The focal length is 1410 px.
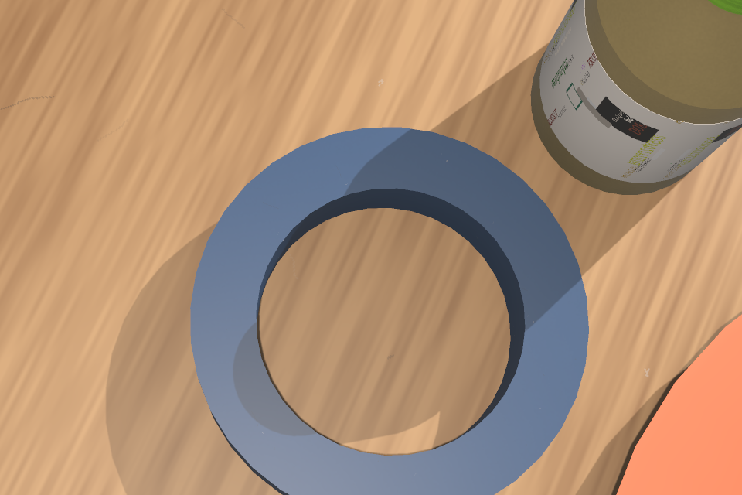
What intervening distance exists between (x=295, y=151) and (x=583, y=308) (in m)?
0.094

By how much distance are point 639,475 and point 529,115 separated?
4.55 inches

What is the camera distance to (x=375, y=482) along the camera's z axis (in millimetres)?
388

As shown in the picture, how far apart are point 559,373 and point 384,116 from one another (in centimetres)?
9.8

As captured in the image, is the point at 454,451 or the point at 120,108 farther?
the point at 120,108

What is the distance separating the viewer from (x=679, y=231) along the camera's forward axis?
17.11 inches

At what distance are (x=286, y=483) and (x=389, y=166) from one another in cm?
9.4

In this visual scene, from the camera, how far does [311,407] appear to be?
1.361ft

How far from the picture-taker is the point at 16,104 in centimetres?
42.7

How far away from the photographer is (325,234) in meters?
0.426

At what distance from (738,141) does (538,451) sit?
0.123m

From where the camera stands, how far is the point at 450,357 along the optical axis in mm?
421

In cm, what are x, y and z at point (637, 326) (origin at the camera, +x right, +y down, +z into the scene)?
(8.0, 2.4, 42.7)

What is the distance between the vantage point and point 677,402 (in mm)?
403

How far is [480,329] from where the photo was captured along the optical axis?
424 millimetres

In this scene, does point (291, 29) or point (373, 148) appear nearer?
point (373, 148)

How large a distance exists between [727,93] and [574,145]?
0.241 ft

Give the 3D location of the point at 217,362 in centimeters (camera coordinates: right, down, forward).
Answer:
(-4.2, 3.2, 39.2)

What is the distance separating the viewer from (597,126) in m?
0.391

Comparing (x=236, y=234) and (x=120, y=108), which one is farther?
(x=120, y=108)

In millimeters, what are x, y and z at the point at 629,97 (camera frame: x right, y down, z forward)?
(66, -38, 362)
